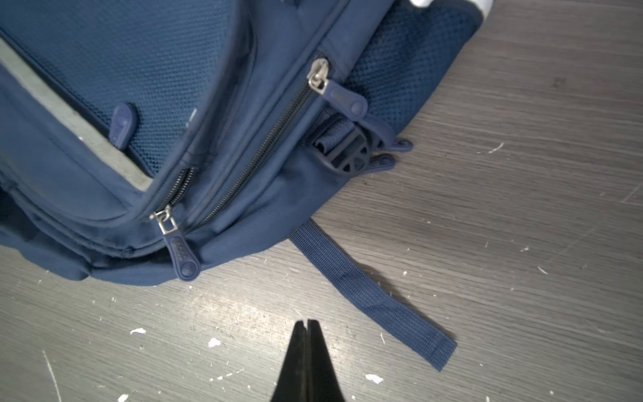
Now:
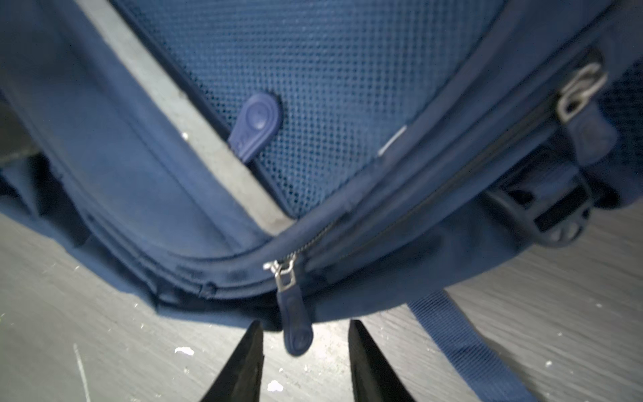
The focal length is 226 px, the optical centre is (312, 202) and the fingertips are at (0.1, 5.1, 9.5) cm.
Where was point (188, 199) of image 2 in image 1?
[96, 182]
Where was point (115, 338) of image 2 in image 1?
[78, 335]
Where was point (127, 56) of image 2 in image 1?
[38, 94]
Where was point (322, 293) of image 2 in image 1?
[211, 241]
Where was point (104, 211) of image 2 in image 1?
[42, 199]
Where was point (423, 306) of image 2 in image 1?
[311, 249]
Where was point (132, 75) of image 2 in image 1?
[42, 106]
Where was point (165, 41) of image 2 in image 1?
[63, 80]
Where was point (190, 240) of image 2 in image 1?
[98, 208]
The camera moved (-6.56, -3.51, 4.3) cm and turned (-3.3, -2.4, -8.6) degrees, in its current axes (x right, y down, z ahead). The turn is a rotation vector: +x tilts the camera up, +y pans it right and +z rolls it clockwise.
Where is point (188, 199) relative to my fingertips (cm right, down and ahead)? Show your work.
Match in image 1: (96, 182)
Lens distortion: small
With the camera's turn undone = (96, 182) rotated by (3.3, 2.4, 8.6) degrees = (117, 139)
Disparity in x = 117 - 188 = -71 px
Pixels from centre = 117 - 312 = -195 px
Depth = (focal length * move right - pixels from centre * move ahead) / disparity = (226 * (-6.56) - (-195) * 4.3) / (-71) = (-1482.56 - (-838.5)) / (-71) = -644.06 / (-71) = 9.1 cm
Right of the camera = (x - centre x) * depth / focal length = (188 - 312) * 9.1 / 226 = -5.0 cm
Down from the camera = (y - centre y) * depth / focal length = (199 - 202) * 9.1 / 226 = -0.1 cm
Offset = (right, down, depth) - fingertips = (-5.0, -0.1, 9.1) - (0.1, 5.1, 9.5) = (-5.1, -5.2, -0.4) cm
Would the fingertips close on that exact spot? no
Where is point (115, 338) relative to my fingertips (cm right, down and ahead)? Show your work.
Match in image 1: (78, 335)
Lens distortion: small
With the camera's turn undone = (78, 335) rotated by (3.3, 2.4, 8.6) degrees = (88, 280)
Disparity in y = 280 - 338 = -58 px
Pixels from centre = 280 - 202 = 78 px
Depth = (focal length * move down - pixels from centre * move ahead) / disparity = (226 * (-3.51) - 78 * 4.3) / (-58) = (-793.26 - 335.4) / (-58) = -1128.66 / (-58) = 19.5 cm
Right of the camera ~ -17.1 cm
Down from the camera ~ 11.0 cm
Offset = (right, down, depth) - fingertips = (-17.1, 11.0, 19.5) - (0.1, 5.1, 9.5) = (-17.2, 5.9, 10.0) cm
Would the fingertips close on that exact spot? no
